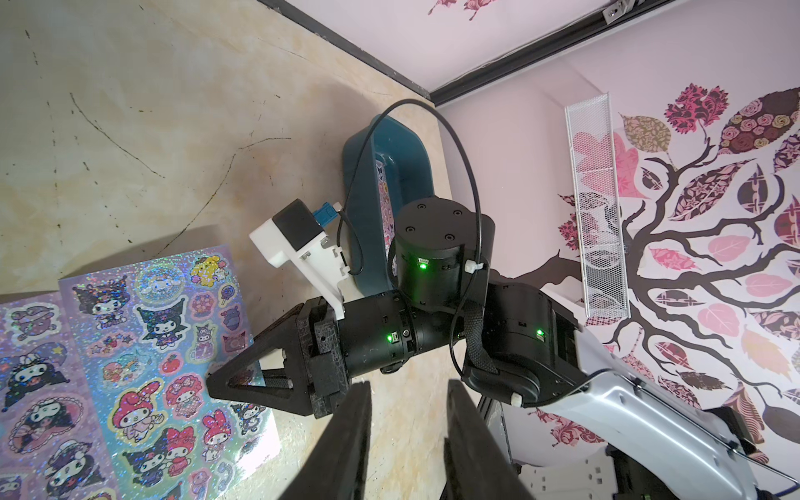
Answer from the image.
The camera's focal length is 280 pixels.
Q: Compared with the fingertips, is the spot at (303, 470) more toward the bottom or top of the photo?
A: bottom
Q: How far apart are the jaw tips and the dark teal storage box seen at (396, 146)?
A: 404 mm
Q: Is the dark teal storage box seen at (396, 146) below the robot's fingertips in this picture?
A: no
